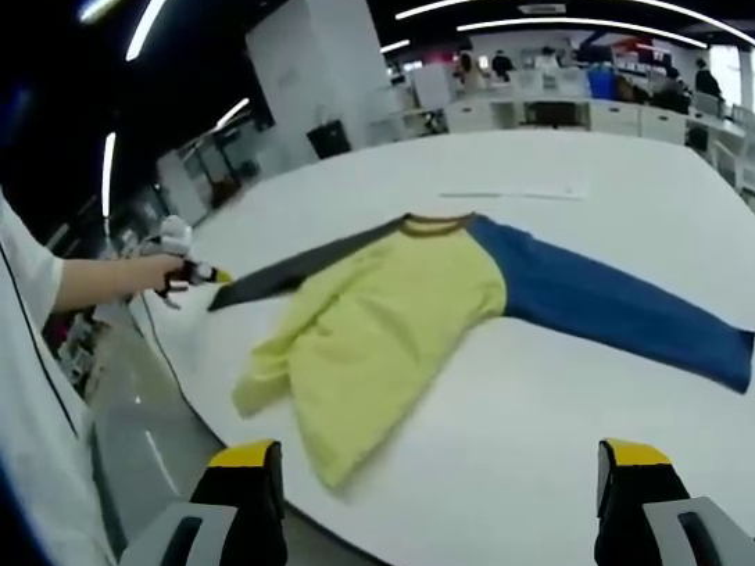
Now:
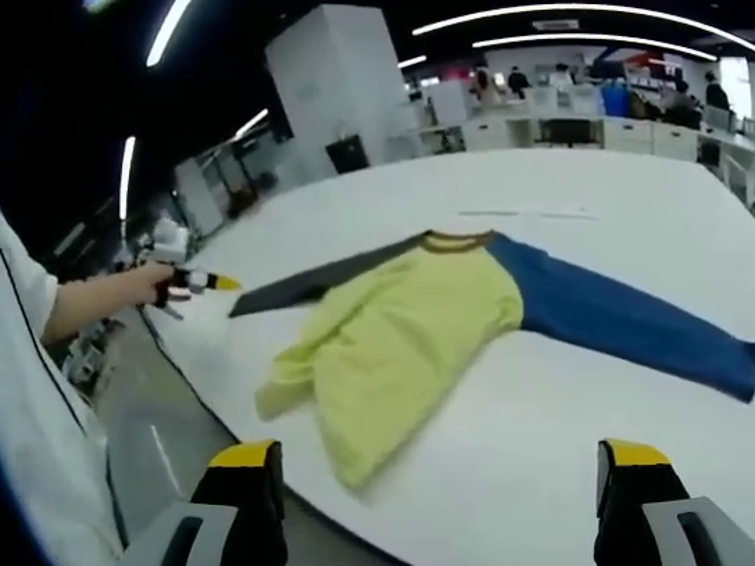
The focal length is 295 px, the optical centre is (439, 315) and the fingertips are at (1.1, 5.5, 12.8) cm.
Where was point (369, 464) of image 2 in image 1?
[348, 463]
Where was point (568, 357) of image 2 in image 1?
[553, 344]
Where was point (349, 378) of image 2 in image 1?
[326, 371]
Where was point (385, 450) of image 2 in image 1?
[363, 448]
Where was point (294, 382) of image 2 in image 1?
[272, 376]
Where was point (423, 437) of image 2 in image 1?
[404, 432]
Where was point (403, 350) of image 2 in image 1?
[381, 340]
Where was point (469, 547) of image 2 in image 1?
[455, 548]
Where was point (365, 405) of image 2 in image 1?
[343, 400]
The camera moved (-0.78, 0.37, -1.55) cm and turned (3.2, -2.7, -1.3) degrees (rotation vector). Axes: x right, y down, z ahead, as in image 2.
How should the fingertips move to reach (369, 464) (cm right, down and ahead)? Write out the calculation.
In image 1: (348, 463)
Lens distortion: noticeable, but triangulation still works here
Without the rotation = (348, 463) rotated by (-3.2, 2.7, 1.3) degrees = (357, 480)
Parallax in y = 480 - 464 = 16 px
Pixels from centre = 480 - 315 = 165 px
Depth = (focal length * move down - pixels from centre * move ahead) / parallax = (295 * 0.37 - 165 * (-1.55)) / 16 = (109.15 - (-255.75)) / 16 = 364.9 / 16 = 22.8 cm
Right of the camera ~ -6.1 cm
Down from the camera ~ 13.0 cm
Offset = (right, down, depth) - fingertips = (-6.1, 13.0, 22.8) - (1.1, 5.5, 12.8) = (-7.2, 7.5, 10.0) cm
Between the fingers? no
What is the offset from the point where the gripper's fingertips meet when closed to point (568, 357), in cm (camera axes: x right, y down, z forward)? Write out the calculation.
In image 1: (553, 344)
Lens distortion: small
Without the rotation = (553, 344) rotated by (-3.2, 2.7, 1.3) degrees = (569, 364)
Parallax in y = 364 - 357 = 7 px, too small to triangulate
Depth by eye ~ 27.8 cm
Right of the camera ~ 13.2 cm
Down from the camera ~ 4.3 cm
Offset = (right, down, depth) - fingertips = (13.2, 4.3, 27.8) - (1.1, 5.5, 12.8) = (12.1, -1.2, 15.0) cm
Between the fingers? no
